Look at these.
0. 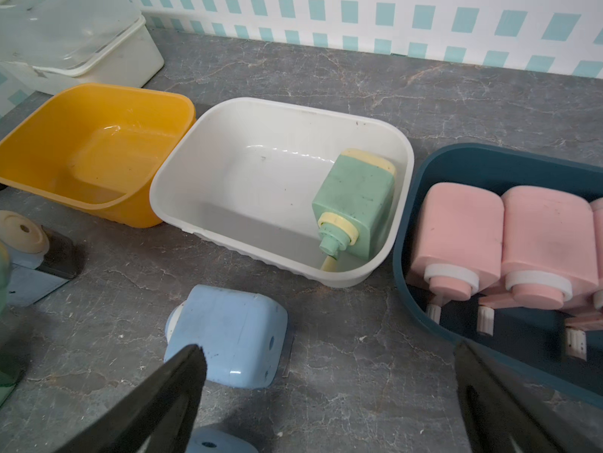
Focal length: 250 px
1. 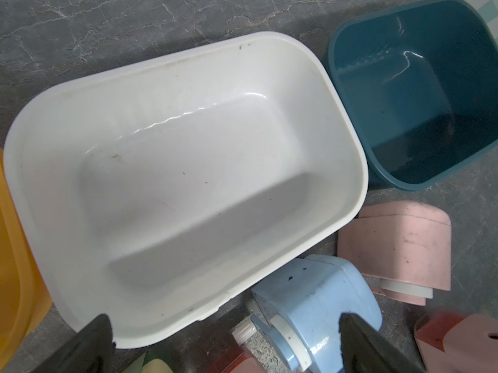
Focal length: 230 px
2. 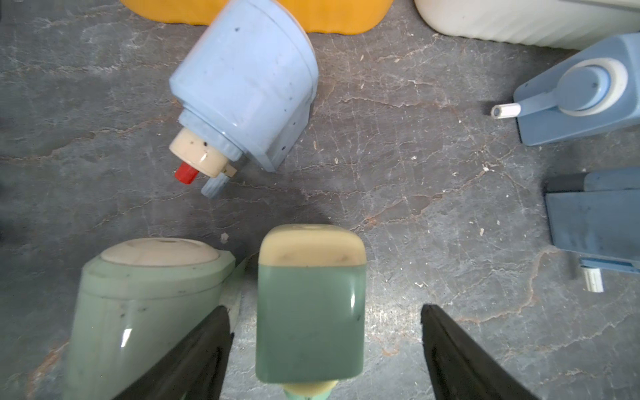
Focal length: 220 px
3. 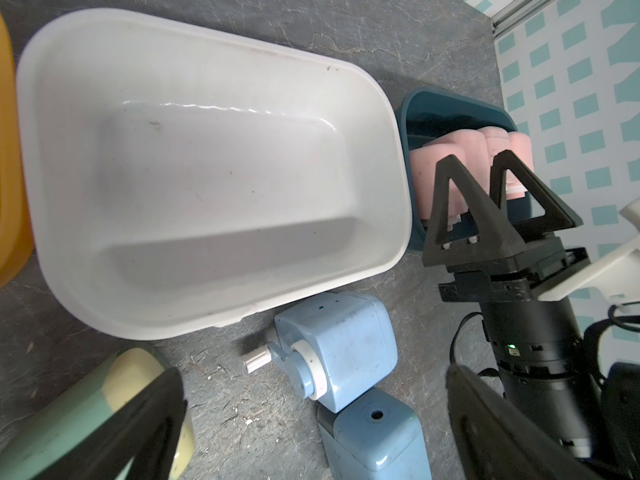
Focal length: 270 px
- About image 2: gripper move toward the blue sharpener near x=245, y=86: left 3.3cm; up 8.3cm; forward 4.4cm
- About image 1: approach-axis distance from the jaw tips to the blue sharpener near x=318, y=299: 4.6cm
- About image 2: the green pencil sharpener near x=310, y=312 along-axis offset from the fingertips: 0.6cm
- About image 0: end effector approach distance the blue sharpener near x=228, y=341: 5.0cm
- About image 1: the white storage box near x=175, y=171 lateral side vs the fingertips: left
